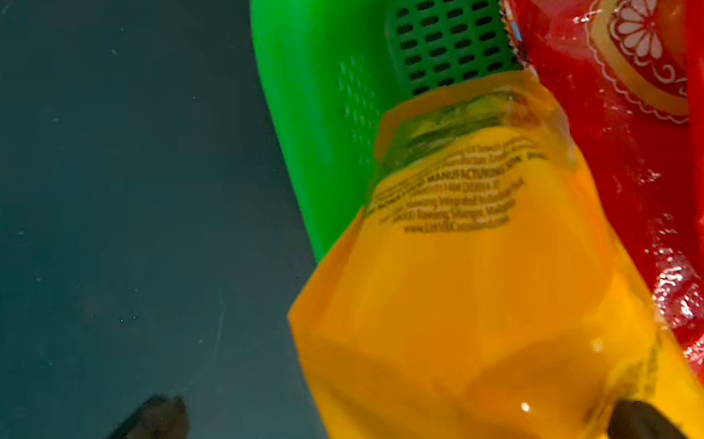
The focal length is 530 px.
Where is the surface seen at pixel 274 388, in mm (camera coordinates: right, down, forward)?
(-35, 71, 265)

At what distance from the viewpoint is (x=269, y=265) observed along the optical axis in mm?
249

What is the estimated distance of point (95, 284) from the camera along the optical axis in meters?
0.247

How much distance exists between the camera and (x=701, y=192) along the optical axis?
5.68 inches

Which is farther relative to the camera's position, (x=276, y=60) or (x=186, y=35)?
(x=186, y=35)

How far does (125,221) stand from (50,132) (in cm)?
4.6

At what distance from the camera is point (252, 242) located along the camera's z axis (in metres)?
0.246

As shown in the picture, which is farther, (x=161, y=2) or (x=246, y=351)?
(x=246, y=351)

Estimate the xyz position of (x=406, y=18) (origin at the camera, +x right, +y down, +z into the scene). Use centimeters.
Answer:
(2.4, -8.3, 22.0)

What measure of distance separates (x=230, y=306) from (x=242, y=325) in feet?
0.034

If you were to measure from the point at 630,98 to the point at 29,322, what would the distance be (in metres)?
0.262

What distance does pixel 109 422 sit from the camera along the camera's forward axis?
0.870ft

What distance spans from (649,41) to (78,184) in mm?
234

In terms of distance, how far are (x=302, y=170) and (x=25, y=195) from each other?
155 mm

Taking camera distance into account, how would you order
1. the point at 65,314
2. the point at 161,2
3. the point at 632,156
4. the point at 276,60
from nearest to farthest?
1. the point at 276,60
2. the point at 632,156
3. the point at 161,2
4. the point at 65,314

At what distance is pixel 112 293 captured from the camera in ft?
0.817

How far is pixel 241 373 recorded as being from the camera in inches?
10.33

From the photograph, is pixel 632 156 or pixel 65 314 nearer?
pixel 632 156

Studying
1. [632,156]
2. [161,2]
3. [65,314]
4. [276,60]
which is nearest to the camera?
[276,60]

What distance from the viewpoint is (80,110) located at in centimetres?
22.7

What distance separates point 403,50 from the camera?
22.4 cm

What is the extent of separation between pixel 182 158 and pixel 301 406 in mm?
122

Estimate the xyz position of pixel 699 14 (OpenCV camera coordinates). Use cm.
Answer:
(9.6, -5.2, 13.1)
